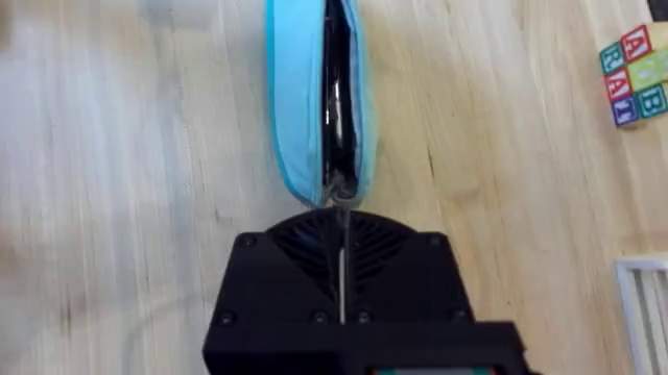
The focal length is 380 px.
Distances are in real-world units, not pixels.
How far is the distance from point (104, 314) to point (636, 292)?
0.502 meters

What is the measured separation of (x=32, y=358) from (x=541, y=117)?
0.519m

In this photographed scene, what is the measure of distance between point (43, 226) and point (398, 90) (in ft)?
1.120

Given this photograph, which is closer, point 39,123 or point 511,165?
point 39,123

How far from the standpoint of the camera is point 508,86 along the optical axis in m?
0.412

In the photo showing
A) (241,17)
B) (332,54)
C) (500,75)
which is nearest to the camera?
(332,54)

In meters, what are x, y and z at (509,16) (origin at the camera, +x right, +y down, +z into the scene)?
(0.191, -0.186, 0.426)

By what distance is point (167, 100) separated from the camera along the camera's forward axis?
0.350 meters

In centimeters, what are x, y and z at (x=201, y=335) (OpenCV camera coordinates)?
(-11.6, 13.2, 32.6)

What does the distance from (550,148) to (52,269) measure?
0.485m

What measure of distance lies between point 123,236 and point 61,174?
0.248ft

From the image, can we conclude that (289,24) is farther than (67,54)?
No

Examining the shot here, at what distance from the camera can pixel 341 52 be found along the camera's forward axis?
0.294 metres

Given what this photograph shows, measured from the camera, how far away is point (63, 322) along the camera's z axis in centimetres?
31.0

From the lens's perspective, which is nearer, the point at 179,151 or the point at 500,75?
the point at 179,151

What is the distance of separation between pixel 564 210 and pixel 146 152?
416mm

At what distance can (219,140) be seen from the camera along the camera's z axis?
0.353 meters

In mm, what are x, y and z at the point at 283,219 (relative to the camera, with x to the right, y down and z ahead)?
(-51, 34, 351)

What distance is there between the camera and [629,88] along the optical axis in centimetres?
40.5

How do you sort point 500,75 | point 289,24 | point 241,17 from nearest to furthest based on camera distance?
point 289,24 → point 241,17 → point 500,75

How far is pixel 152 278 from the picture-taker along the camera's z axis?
32.6cm

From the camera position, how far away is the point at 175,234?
33.4 centimetres

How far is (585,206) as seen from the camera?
0.406m
